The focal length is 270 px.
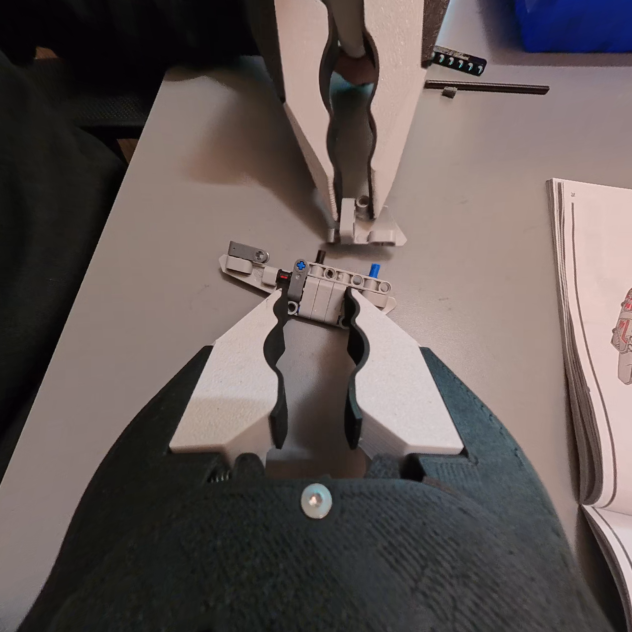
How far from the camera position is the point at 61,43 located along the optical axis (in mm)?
221

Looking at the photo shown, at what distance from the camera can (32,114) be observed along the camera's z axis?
17.8 centimetres

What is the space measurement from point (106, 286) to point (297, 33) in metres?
0.173

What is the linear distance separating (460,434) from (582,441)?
0.398ft

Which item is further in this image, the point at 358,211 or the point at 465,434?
the point at 358,211

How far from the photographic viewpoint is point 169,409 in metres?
0.071

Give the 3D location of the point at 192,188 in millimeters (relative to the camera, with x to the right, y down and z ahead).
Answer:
(-88, -91, 188)

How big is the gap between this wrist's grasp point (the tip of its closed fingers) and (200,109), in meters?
0.186

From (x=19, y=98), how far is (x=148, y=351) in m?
0.191

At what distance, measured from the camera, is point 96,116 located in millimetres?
253

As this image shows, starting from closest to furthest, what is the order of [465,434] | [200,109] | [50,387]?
[465,434] < [50,387] < [200,109]

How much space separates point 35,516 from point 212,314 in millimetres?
127

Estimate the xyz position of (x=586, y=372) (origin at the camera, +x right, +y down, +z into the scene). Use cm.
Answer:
(14.1, 3.0, 13.8)

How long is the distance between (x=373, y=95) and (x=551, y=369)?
171mm

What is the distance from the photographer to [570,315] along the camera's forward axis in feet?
0.500

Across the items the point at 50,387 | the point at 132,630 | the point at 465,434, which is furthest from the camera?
the point at 50,387

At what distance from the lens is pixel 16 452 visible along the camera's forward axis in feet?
0.449

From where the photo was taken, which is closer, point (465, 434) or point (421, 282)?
point (465, 434)

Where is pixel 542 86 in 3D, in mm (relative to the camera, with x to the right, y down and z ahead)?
(178, -180, 207)

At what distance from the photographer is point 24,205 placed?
159 millimetres

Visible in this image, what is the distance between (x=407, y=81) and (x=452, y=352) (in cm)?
13.6

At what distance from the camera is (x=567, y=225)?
0.170m

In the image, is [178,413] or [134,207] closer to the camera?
[178,413]

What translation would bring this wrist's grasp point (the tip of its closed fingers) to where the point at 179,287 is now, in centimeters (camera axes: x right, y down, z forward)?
(-8.5, -0.4, 1.2)

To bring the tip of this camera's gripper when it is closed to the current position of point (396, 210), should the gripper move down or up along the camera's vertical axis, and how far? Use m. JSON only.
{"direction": "up", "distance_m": 0.057}

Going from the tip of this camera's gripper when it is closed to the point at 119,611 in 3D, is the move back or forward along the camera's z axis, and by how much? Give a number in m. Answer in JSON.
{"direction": "back", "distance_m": 0.115}

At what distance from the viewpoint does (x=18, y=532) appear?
4.97 inches
